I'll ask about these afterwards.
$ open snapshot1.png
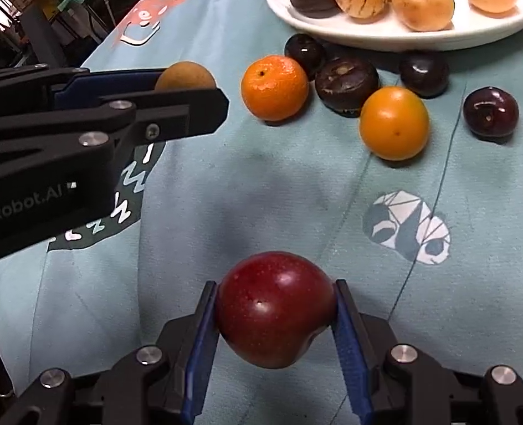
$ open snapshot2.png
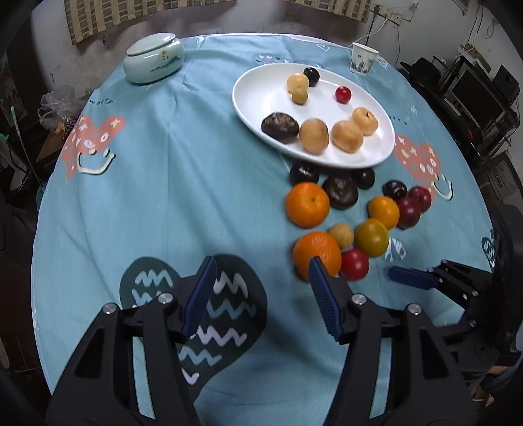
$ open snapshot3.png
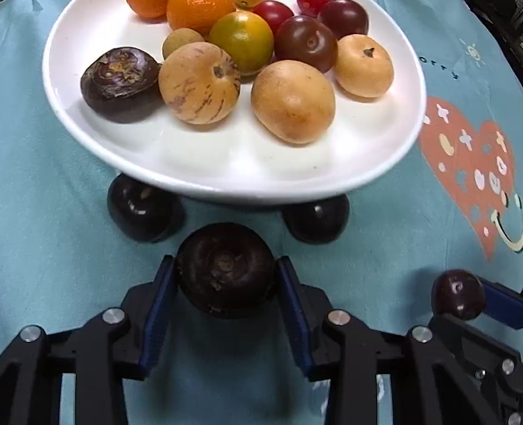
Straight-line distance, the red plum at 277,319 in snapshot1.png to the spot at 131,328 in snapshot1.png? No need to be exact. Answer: Close to 6 in.
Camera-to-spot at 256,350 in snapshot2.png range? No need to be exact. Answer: Roughly 6 in from the viewpoint.
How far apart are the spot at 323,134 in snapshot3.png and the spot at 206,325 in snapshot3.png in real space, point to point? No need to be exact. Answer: roughly 5 in
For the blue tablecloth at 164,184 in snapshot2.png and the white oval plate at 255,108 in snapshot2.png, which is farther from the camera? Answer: the white oval plate
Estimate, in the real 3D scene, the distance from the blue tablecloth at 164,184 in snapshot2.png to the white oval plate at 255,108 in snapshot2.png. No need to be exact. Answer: 7 in or so.
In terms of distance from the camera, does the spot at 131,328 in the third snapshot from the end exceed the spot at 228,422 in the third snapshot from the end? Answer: yes
